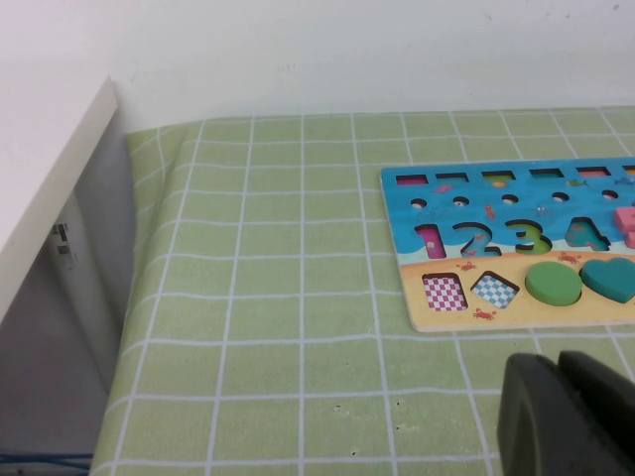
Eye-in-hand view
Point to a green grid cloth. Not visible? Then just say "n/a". x=279, y=298
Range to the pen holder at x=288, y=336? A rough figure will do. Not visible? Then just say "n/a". n/a
